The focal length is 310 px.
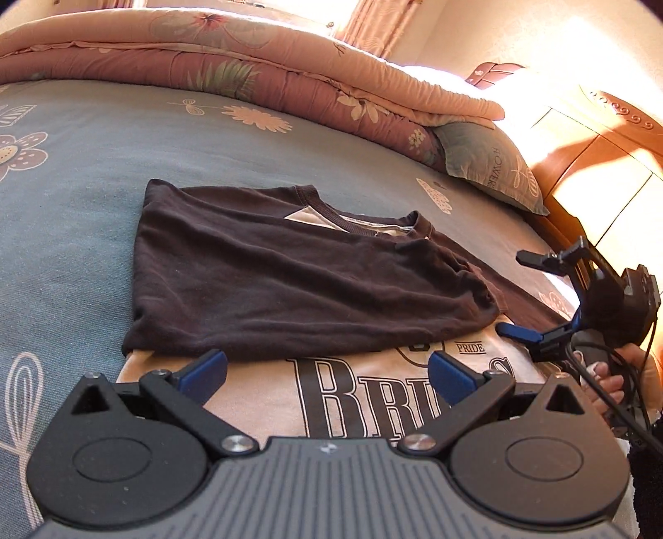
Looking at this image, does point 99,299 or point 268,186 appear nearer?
point 99,299

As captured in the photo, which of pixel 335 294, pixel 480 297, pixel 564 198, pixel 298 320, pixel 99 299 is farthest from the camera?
pixel 564 198

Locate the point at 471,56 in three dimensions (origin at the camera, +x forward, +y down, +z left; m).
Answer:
(1.388, -1.388, -0.889)

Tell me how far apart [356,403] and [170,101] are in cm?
62.6

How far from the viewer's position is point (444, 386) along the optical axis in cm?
12.3

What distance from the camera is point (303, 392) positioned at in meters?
0.182

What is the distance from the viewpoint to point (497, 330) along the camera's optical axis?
308mm

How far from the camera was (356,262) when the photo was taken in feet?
1.011

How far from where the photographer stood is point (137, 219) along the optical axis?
229mm

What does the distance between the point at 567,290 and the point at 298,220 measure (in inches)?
26.75

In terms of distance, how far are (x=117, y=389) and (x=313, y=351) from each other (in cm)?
13.8

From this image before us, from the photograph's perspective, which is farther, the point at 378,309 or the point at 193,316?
the point at 378,309

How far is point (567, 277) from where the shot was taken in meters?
0.668

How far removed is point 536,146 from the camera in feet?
2.921

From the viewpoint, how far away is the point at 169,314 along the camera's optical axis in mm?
173

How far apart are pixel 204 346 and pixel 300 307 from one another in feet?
0.274

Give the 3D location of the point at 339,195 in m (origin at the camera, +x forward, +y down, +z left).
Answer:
(0.412, -0.116, -0.015)

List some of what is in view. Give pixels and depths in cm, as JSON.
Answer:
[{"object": "pillow", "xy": [489, 166], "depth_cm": 72.9}, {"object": "folded floral quilt", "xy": [248, 71], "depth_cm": 59.4}]
